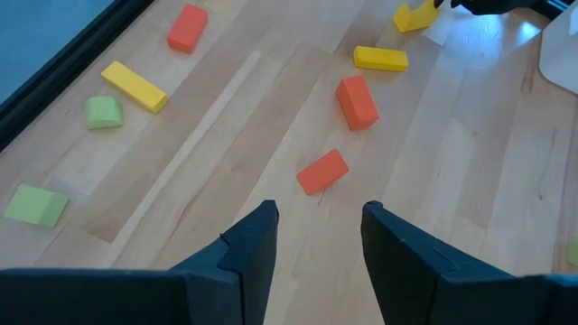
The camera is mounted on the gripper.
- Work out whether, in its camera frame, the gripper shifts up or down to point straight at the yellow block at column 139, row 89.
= up
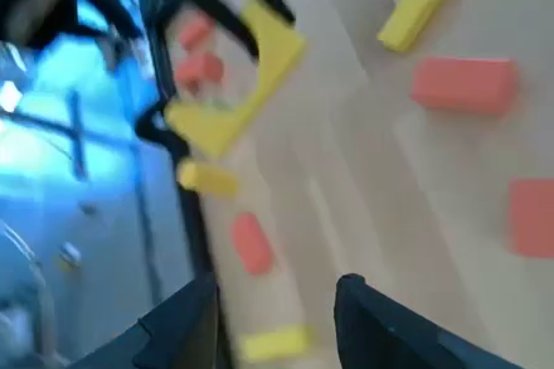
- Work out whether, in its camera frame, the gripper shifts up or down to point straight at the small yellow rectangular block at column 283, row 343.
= down
